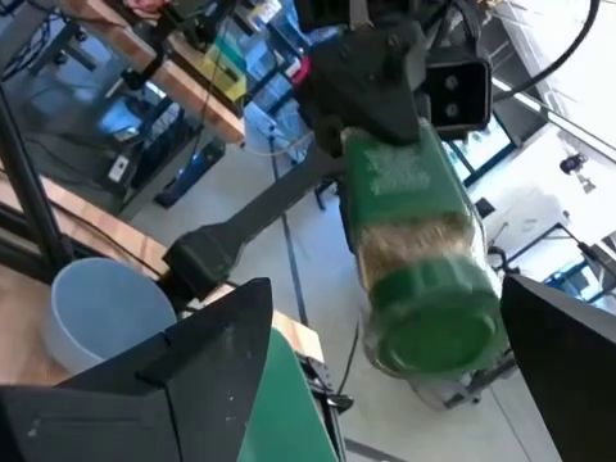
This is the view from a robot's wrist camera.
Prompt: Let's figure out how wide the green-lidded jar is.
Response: The true width of the green-lidded jar is 3.9 centimeters.

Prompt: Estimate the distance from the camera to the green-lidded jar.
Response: The green-lidded jar appears at a camera distance of 12.1 centimeters.

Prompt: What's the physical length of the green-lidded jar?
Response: End to end, the green-lidded jar spans about 8.4 centimeters.

